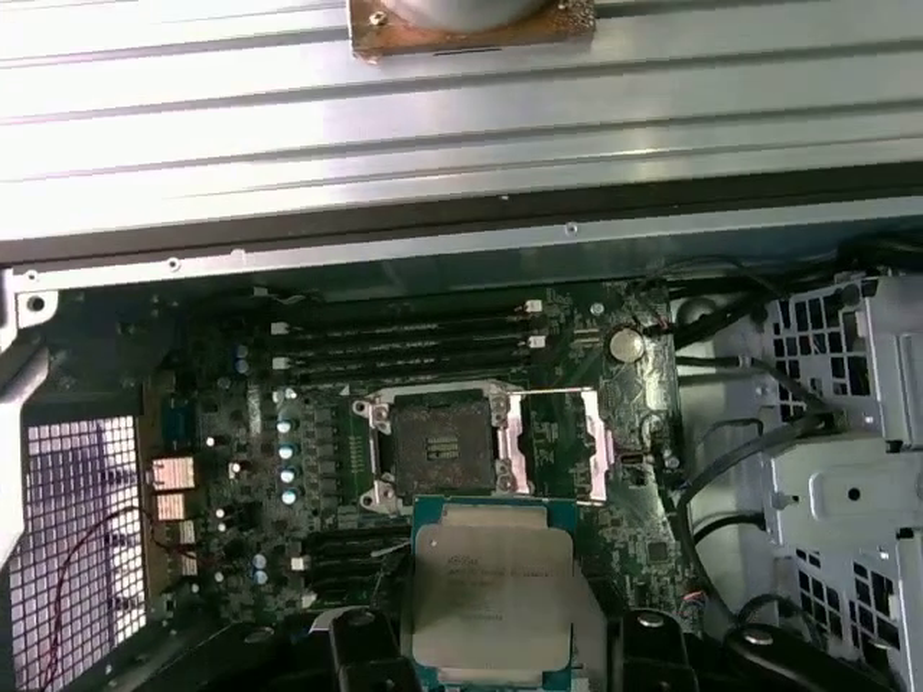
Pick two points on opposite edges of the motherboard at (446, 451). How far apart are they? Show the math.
True span ≈ 28.2 cm
Edges: (195, 458), (678, 445)
Span in pixels = √((678 − 195)² + (458 − 445)²) = 483 px
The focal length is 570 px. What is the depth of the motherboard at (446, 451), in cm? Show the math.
Distance from the camera = focal length × true span / span in pixels = 570 × 28.2 / 483 = 33.3 cm
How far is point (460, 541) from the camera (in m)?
0.155
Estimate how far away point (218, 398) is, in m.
0.344
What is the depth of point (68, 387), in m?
0.233
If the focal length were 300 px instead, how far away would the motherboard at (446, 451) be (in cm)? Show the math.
Distance from the camera = focal length × true span / span in pixels = 300 × 28.2 / 483 = 17.5 cm
